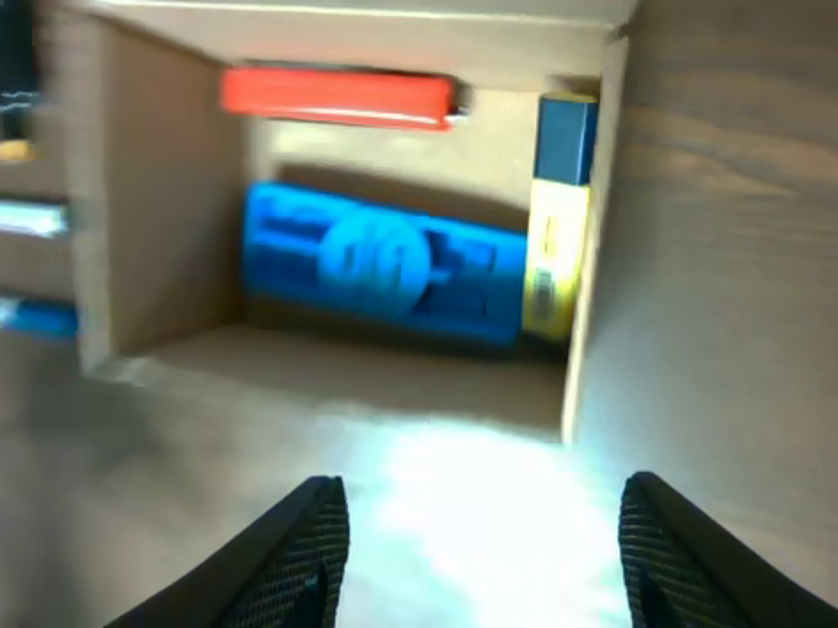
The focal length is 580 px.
Which side of the fingers is the yellow highlighter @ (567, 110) on, and how far over? (Unit: cm) A rough figure will do. Use a full sentence.
Answer:
The lateral shift required before the jaws line up with the yellow highlighter is 3 cm to the right.
Is the box @ (169, 157) beyond where the jaws end up after a 10 cm advance along their pointing direction? Yes or no?
Answer:
Yes
Moving forward 9.2 cm along where it's aimed, does the hand stay short of the yellow highlighter? Yes or no?
Answer:
Yes
Determine the left-right offset of the box @ (169, 157) from the fingertips. (Unit: cm) A rough figure will do. Use a full sentence.
Answer:
The left/right displacement of the box @ (169, 157) relative to the tool tip is 14 cm to the left.
In the end effector's frame, what's the up/down move from the current aim to the yellow highlighter? (Unit: cm) A rough figure will do. Use a full sentence.
Answer:
In the wrist view, the vertical jog that puts the tool tip in line with the yellow highlighter is 5 cm up.
